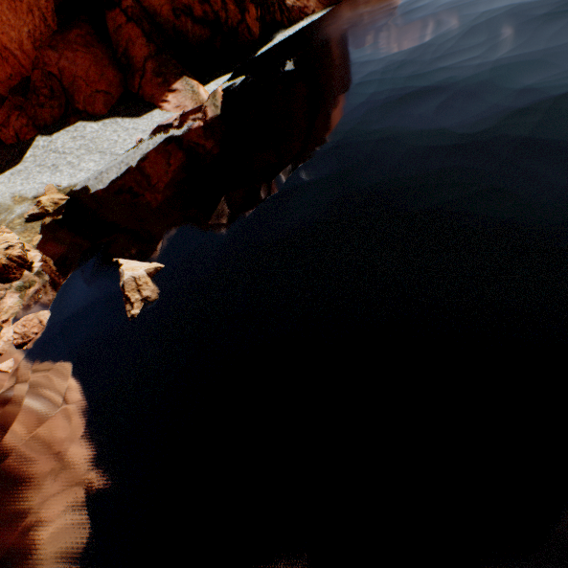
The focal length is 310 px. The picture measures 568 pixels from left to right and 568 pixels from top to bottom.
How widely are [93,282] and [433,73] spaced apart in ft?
61.7

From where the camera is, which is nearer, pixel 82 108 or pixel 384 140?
pixel 384 140

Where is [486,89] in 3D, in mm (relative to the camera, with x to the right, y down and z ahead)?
(8481, -8166, 12615)

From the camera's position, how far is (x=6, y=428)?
9868mm

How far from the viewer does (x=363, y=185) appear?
11.4m

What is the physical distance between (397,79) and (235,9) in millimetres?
20252

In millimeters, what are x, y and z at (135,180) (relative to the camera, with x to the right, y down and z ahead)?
(-9076, -6368, 18892)

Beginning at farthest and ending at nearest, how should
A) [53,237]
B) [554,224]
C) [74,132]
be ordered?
[74,132]
[53,237]
[554,224]

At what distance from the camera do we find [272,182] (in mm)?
13618

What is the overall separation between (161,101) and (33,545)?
27.5 meters

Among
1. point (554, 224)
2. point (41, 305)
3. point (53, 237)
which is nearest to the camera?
point (554, 224)

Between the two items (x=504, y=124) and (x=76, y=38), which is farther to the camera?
(x=76, y=38)

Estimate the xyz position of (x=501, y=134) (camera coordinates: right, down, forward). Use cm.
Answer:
(768, -529, 1062)

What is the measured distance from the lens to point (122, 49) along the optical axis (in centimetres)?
2560

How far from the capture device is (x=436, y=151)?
11220 millimetres

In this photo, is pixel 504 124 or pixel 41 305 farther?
pixel 41 305

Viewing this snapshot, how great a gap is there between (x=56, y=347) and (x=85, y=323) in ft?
4.06

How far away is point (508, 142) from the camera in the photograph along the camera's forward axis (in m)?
10.3

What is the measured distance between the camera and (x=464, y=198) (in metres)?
9.38

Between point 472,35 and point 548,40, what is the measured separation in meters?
4.00

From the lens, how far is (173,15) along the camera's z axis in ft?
86.0

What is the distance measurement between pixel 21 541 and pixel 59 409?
3191 millimetres

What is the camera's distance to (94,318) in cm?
1180
